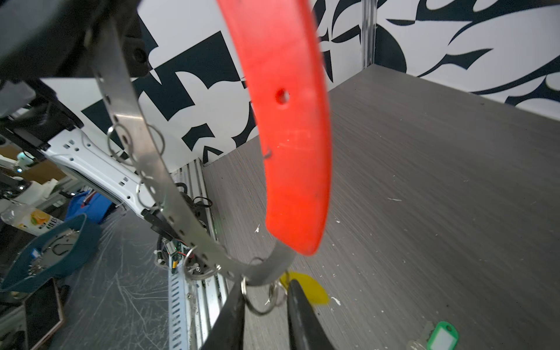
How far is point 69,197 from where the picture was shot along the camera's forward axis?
93.6cm

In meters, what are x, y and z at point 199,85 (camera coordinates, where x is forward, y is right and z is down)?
(0.596, -0.206, -0.260)

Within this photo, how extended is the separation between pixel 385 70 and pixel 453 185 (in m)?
0.461

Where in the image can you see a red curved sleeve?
(291, 136)

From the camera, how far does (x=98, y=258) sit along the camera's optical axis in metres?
0.571

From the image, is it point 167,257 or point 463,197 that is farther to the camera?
point 167,257

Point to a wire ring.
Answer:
(257, 312)

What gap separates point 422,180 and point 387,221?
11.3 cm

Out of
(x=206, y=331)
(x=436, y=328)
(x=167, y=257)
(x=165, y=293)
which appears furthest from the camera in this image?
(x=167, y=257)

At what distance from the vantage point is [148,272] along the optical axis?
0.479 meters

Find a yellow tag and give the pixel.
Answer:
[305, 288]

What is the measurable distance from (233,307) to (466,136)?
1.867ft

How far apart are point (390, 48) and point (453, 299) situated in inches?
27.29

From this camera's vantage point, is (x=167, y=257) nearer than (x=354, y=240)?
No

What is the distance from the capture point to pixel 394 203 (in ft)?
1.256

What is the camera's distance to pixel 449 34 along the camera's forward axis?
0.495 metres

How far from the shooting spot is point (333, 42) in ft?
2.214

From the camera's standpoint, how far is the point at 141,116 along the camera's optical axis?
0.250 feet

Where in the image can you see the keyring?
[129, 138]

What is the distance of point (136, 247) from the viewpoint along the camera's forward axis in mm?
544

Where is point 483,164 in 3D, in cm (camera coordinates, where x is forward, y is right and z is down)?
(36.9, 40.9, -2.2)
